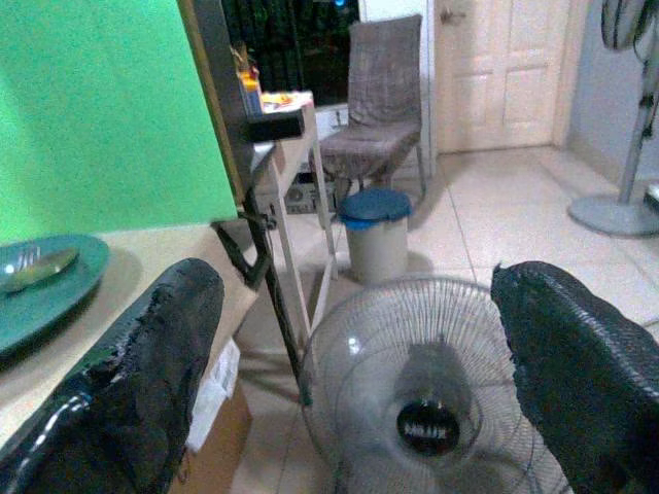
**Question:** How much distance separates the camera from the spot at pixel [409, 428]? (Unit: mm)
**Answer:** 675 mm

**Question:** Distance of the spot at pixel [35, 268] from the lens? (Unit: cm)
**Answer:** 41 cm

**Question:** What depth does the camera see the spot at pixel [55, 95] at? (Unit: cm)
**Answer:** 47 cm

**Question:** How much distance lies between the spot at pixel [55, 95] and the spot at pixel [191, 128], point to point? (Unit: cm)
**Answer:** 15 cm

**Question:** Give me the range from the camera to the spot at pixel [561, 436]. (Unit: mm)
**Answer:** 75 mm

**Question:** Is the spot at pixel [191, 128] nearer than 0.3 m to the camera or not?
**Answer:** no

